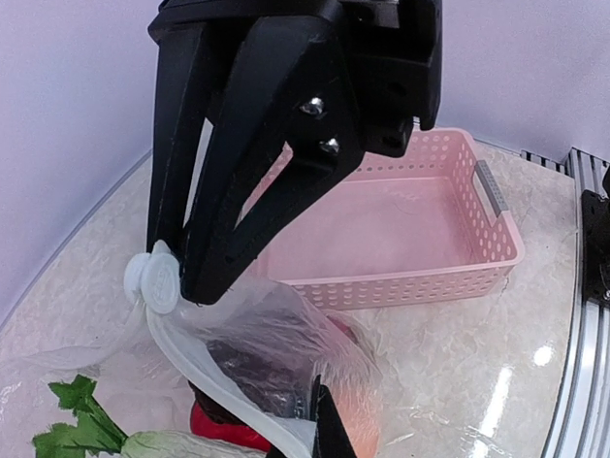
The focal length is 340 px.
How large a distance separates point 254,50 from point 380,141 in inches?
2.26

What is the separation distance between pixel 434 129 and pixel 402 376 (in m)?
0.300

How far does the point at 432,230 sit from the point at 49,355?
1.765 feet

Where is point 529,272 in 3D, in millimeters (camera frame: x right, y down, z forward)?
(277, 53, 360)

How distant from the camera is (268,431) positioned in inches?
2.65

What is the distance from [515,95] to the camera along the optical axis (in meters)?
0.480

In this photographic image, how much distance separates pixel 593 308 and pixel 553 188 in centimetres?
20.5

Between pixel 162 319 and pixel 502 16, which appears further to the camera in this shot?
pixel 502 16

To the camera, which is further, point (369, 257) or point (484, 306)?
point (369, 257)

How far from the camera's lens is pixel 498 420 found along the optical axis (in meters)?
0.265

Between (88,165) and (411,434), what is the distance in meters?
0.615

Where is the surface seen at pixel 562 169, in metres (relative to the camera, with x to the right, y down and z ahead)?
(0.456, -0.105, 0.480)

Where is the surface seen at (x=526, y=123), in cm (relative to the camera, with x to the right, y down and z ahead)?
(39.5, -18.8, 50.5)

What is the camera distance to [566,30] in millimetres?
350

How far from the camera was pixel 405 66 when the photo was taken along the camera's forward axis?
85mm

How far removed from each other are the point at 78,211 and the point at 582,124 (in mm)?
905

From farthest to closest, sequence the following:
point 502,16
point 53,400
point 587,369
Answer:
1. point 502,16
2. point 53,400
3. point 587,369

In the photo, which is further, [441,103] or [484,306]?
[441,103]

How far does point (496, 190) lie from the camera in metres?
0.336

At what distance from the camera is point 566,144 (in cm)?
48.7

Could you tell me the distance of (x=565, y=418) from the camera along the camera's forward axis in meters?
0.246

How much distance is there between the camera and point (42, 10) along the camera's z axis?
1.057 ft

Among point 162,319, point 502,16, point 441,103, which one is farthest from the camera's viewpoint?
point 441,103
